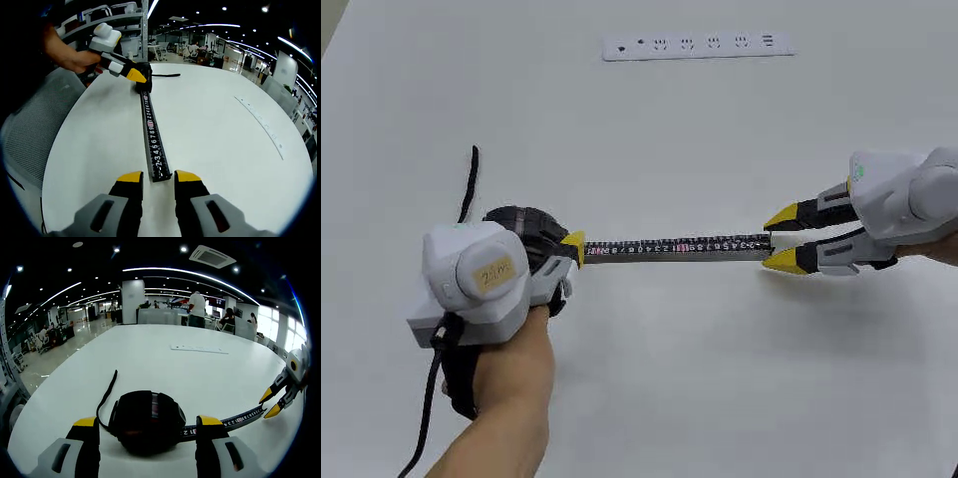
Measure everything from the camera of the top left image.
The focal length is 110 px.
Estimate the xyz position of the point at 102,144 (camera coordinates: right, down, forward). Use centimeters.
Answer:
(-10.3, 4.1, 16.4)

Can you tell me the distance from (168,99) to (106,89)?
0.23 metres

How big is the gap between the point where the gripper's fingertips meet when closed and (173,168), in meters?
0.02

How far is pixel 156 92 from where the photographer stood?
0.30 metres

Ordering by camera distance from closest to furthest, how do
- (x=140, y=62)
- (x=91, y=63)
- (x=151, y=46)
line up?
(x=91, y=63), (x=140, y=62), (x=151, y=46)

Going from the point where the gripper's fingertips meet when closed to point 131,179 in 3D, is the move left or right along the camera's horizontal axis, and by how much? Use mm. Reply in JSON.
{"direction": "left", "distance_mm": 30}

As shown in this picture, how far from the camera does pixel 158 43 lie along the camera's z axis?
3622 millimetres

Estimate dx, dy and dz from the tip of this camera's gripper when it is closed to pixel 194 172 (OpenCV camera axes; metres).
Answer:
(0.046, 0.013, 0.011)

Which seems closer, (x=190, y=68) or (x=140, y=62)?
(x=140, y=62)

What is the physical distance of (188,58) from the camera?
4065 mm

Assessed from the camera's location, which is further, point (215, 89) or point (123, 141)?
point (215, 89)

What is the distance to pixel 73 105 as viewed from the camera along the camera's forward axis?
0.29 m

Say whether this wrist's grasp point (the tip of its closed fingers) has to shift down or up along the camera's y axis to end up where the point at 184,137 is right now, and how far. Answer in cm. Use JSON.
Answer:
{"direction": "up", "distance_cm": 3.5}

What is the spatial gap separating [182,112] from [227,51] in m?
6.30

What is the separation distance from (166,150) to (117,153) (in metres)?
0.08

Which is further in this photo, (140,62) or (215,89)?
(215,89)

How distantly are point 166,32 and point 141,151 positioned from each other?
6.39 metres

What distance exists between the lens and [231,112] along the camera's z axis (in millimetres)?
247

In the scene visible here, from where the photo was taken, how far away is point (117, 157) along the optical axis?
5.91 inches

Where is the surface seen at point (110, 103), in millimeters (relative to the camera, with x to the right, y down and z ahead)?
(-134, -51, 257)

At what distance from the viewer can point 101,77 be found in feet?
1.39

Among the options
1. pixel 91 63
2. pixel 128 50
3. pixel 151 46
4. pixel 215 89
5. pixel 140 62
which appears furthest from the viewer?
pixel 151 46

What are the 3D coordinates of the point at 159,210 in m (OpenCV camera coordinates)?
(-0.001, 0.111, 0.096)

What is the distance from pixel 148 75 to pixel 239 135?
0.886 ft

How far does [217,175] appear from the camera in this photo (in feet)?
0.42

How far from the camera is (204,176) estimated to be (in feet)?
0.42

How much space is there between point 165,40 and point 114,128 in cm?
623.0
